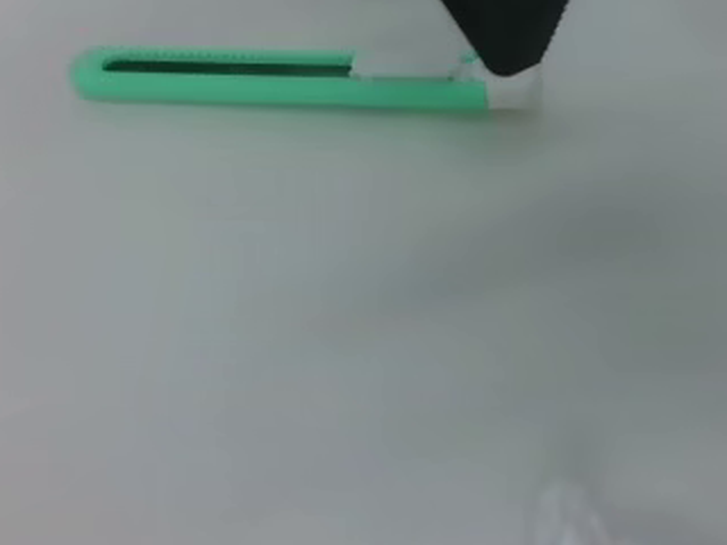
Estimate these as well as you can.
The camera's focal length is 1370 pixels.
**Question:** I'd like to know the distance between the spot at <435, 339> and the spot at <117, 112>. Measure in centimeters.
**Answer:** 11.9 cm

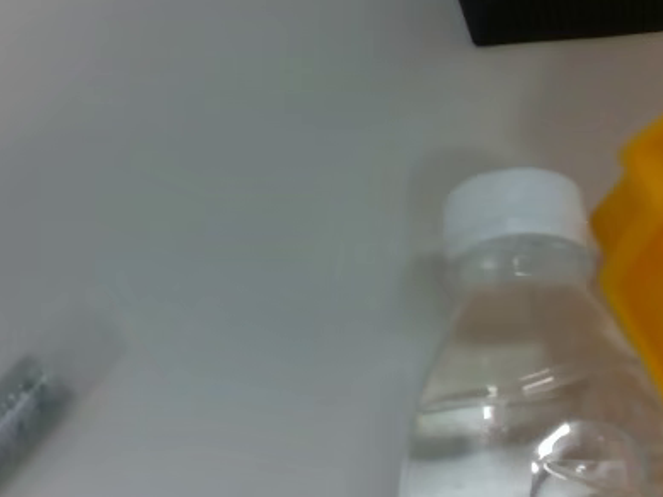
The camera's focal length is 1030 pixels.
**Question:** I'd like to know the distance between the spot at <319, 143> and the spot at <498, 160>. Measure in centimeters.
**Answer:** 4.9 cm

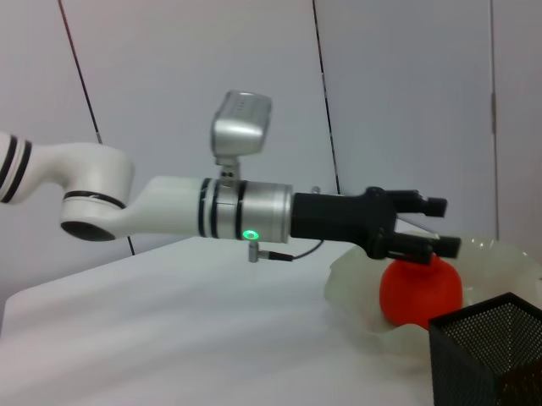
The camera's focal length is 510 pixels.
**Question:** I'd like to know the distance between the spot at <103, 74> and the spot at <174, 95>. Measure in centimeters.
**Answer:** 11.1 cm

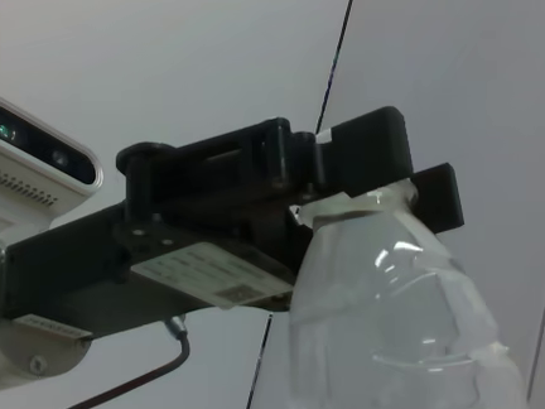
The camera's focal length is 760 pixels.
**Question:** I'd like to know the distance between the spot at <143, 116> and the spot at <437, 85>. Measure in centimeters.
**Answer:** 32.0 cm

